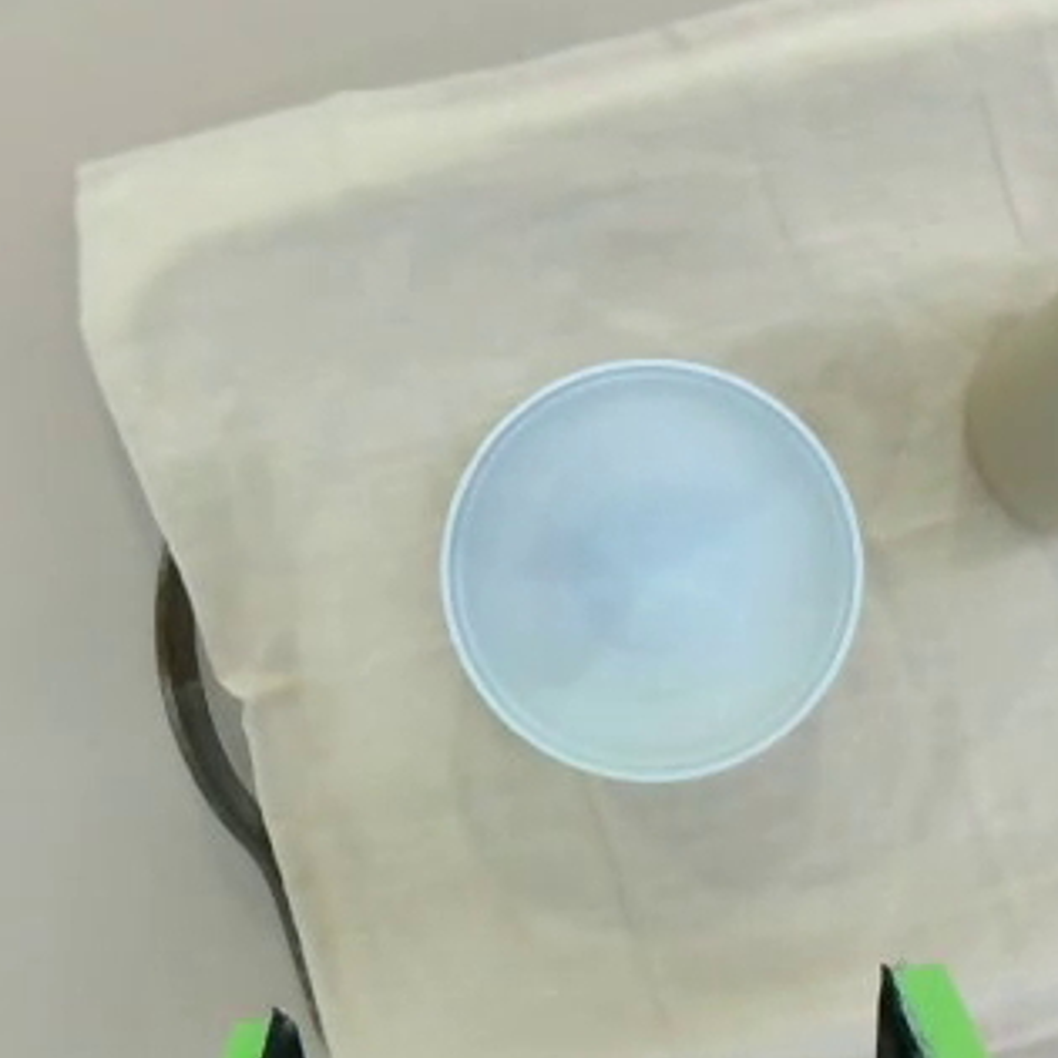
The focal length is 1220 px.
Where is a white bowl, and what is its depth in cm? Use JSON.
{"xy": [653, 565], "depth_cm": 35.2}
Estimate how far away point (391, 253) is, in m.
0.354
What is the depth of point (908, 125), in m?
0.354
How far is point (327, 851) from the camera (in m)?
0.369
